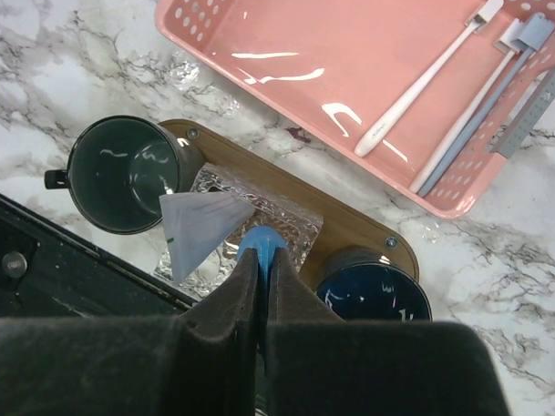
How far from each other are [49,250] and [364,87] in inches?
15.32

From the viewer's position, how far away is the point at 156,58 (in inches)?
14.82

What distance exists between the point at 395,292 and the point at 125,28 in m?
0.378

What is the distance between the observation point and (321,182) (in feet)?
1.197

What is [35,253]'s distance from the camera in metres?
0.410

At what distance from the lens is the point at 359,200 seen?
14.23 inches

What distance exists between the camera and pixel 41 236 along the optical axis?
0.409 metres

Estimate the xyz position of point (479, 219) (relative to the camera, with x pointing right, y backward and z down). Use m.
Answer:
(0.201, -0.348, 0.012)

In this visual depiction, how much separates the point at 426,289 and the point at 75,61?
0.444 metres

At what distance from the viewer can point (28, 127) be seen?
0.400 m

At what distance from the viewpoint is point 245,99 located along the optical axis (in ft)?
1.208

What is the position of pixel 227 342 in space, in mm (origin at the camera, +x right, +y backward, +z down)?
(-9, -64, 24)

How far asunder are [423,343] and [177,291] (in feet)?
1.292

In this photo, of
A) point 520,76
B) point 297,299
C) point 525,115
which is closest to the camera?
point 297,299

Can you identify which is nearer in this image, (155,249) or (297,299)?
(297,299)

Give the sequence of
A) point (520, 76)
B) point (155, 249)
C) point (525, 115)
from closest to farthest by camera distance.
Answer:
point (525, 115)
point (520, 76)
point (155, 249)

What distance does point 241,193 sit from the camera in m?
0.268

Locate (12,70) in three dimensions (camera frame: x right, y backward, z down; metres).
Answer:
(-0.293, -0.397, -0.152)

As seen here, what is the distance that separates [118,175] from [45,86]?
162mm

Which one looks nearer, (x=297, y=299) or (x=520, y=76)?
(x=297, y=299)

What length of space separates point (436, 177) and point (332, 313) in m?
0.293

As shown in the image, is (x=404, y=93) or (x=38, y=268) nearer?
(x=404, y=93)

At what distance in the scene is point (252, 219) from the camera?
0.265 metres
